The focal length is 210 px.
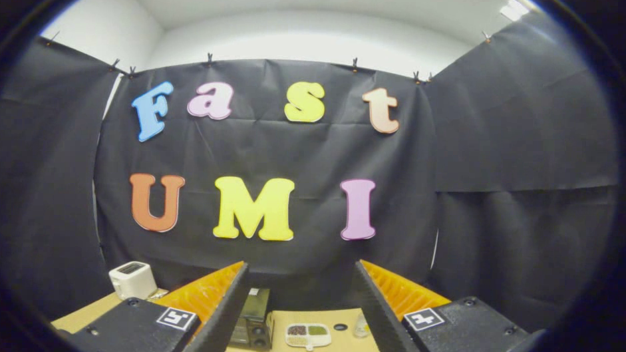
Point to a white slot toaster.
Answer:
[132,279]

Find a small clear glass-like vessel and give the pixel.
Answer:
(361,326)

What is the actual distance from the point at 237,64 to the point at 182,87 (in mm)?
334

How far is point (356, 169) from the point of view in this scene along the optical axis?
94.9cm

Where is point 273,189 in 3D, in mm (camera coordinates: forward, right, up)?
(911, -171, -69)

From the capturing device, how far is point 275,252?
85.2 cm

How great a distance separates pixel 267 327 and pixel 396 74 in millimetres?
1445

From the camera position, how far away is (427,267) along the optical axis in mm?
876

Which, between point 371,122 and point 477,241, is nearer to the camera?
point 477,241

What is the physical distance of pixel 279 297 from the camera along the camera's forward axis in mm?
805

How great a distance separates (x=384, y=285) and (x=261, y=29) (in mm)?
1514

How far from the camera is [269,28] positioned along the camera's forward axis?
1025mm

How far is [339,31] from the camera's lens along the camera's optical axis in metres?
1.071

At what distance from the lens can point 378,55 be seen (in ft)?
3.475

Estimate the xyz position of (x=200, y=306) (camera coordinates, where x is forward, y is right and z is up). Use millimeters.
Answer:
(76, -56, -75)

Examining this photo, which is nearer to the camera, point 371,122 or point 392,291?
point 392,291

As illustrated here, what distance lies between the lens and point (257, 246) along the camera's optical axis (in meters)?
0.850

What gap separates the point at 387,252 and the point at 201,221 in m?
0.857
